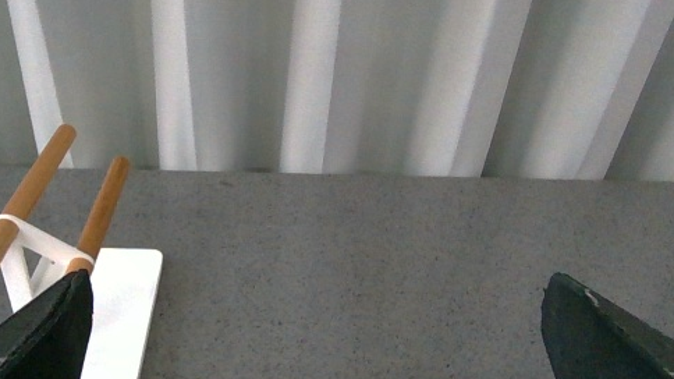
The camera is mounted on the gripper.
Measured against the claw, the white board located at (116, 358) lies left.
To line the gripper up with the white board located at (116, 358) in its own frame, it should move 0.116 metres to the left and 0.251 metres down.
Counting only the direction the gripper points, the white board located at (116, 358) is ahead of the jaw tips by 0.212 metres.
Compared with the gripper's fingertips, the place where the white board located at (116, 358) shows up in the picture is lower.
